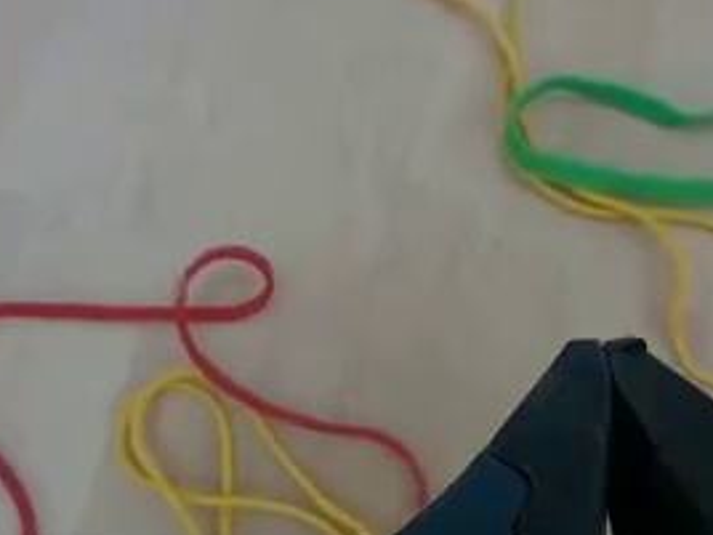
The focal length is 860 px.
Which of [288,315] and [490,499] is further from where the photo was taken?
[288,315]

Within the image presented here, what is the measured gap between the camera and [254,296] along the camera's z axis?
0.203 m

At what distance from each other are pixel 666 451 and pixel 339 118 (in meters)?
0.150

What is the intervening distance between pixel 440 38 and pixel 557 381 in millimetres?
140

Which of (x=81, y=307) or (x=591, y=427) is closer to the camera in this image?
(x=591, y=427)

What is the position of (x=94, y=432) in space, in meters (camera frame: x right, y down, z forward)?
(-0.056, 0.036, 0.200)

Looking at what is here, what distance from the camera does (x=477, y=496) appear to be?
0.066 m

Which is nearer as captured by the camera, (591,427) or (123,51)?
(591,427)

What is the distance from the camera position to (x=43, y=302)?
205 mm

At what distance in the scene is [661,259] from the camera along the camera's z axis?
0.200 metres

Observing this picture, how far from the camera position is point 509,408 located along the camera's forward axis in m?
0.197

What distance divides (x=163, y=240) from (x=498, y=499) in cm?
15.3

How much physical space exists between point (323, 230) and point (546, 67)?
68 millimetres

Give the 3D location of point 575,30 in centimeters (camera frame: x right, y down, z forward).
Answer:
(5.6, -6.0, 21.1)

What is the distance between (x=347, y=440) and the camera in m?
0.197

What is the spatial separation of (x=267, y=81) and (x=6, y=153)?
0.061m

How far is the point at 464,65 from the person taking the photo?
0.210 meters

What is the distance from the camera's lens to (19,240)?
0.682 ft

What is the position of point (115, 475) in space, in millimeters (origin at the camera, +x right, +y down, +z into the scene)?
(-51, 45, 198)

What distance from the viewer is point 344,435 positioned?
0.647ft
